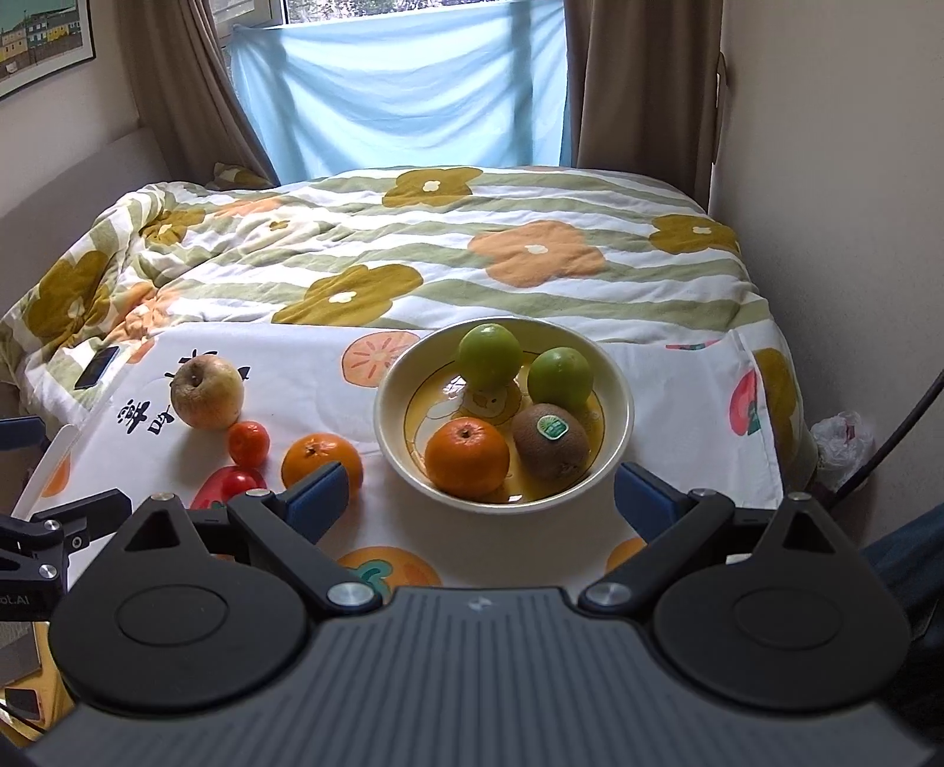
After turning the image a quarter turn counterclockwise, would the kiwi sit above or below the small red tomato at (247, 438)?
Answer: above
Scanning the image column by column from right to left, which do you reach first, the small red tomato at (247, 438) or the kiwi?
Answer: the kiwi
